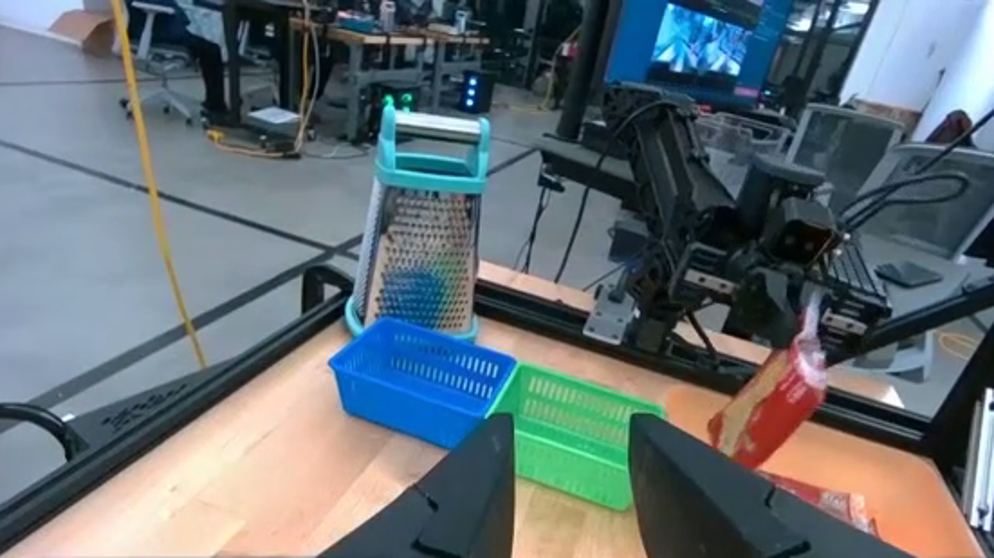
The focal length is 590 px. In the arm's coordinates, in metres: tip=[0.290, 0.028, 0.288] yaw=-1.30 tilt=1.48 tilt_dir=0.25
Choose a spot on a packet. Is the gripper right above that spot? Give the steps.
Packet: at (767, 407)
Spot straight below the gripper: below the image
Gap right in the image ≈ 0.199 m
Gap up in the image ≈ 0.262 m
Image right, in the arm's axes = (cos(yaw), sin(yaw)) = (cos(-1.30), sin(-1.30)) = (0.267, -0.964)
Image up, in the arm's axes = (-sin(yaw), cos(yaw)) = (0.964, 0.267)
Move = gap right × image right + gap up × image up = 0.199 × (0.267, -0.964) + 0.262 × (0.964, 0.267) = (0.306, -0.122) m
Goal = tip + move = (0.290, 0.028) + (0.306, -0.122) = (0.596, -0.094) m
Distance to move = √(0.306² + (-0.122)²) = 0.329 m
Lined up (within 0.02 m)? 0.329 ≥ 0.02, so no
